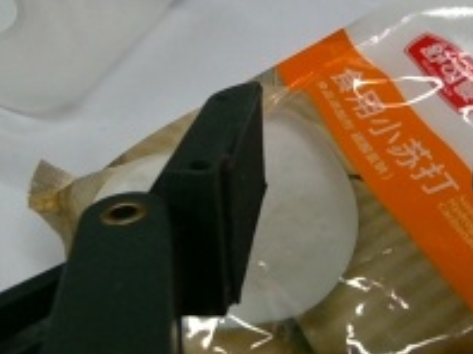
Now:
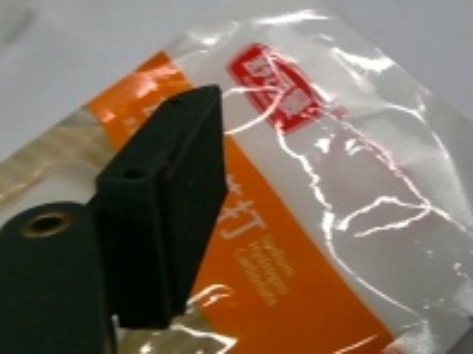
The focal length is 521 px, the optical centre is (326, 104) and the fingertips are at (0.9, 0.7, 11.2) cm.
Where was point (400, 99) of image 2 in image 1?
out of view
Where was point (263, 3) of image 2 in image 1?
out of view
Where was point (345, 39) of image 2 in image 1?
out of view
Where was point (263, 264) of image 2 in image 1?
[463, 218]
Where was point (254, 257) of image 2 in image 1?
[454, 211]
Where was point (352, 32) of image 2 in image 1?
out of view
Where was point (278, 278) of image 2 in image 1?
out of view
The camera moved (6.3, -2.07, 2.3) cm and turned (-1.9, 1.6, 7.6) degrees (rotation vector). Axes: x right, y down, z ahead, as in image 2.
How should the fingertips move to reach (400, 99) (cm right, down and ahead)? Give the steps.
In image 1: out of view, so can't triangulate
Estimated depth: about 18.8 cm
Right of the camera = (x - centre x) * depth / focal length = (400 - 326) * 18.8 / 521 = 2.7 cm
Down from the camera = (y - centre y) * depth / focal length = (99 - 104) * 18.8 / 521 = -0.2 cm
Offset = (right, down, depth) - fingertips = (2.7, -0.2, 18.8) - (0.9, 0.7, 11.2) = (1.8, -0.9, 7.6) cm
Would the fingertips close on that exact spot? no
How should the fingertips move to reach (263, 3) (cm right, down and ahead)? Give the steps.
In image 1: out of view, so can't triangulate
Estimated depth: about 21.8 cm
Right of the camera = (x - centre x) * depth / focal length = (263 - 326) * 21.8 / 521 = -2.6 cm
Down from the camera = (y - centre y) * depth / focal length = (3 - 104) * 21.8 / 521 = -4.2 cm
Offset = (right, down, depth) - fingertips = (-2.6, -4.2, 21.8) - (0.9, 0.7, 11.2) = (-3.5, -4.9, 10.6) cm
Would the fingertips close on that exact spot? no
